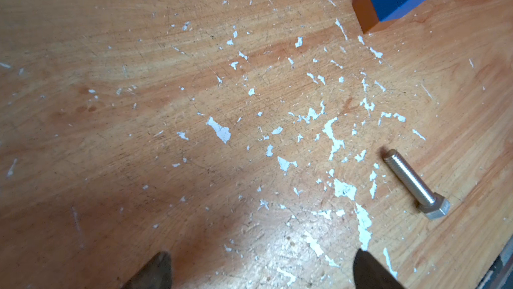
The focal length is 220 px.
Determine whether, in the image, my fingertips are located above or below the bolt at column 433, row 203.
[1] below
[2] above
1
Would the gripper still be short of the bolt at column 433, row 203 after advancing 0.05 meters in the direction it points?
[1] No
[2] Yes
2
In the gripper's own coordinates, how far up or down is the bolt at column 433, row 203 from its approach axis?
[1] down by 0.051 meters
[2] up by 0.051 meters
1
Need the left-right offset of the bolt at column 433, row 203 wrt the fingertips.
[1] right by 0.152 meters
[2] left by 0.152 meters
1
